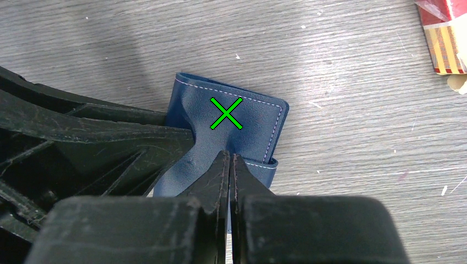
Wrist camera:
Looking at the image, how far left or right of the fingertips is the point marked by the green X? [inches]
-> Left 0.1 inches.
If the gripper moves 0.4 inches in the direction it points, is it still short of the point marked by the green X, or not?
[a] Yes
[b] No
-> [a]
